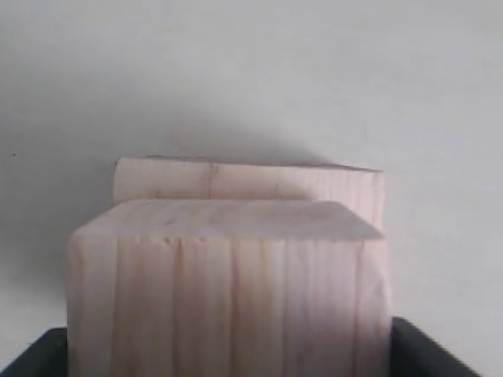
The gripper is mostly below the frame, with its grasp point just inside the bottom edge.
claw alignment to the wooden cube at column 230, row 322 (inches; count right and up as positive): [+0.0, +0.7]
